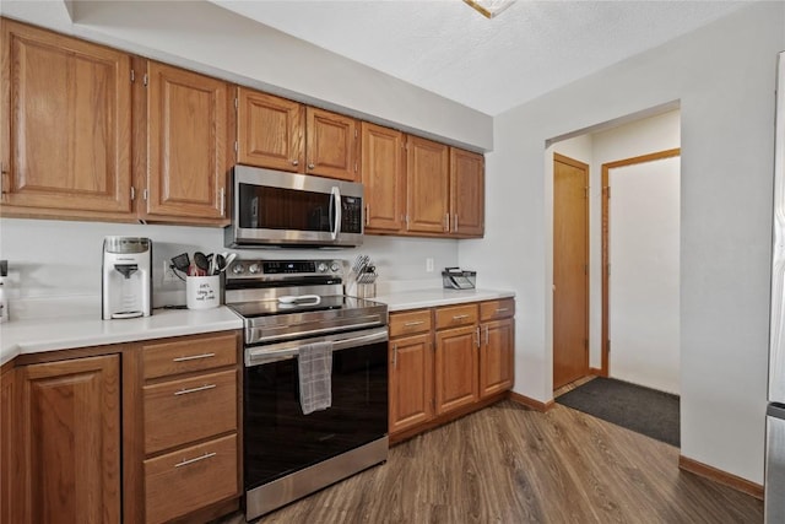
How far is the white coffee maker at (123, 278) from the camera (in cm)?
165.5
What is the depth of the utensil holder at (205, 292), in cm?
189.3
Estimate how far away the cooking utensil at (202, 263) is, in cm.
192.3
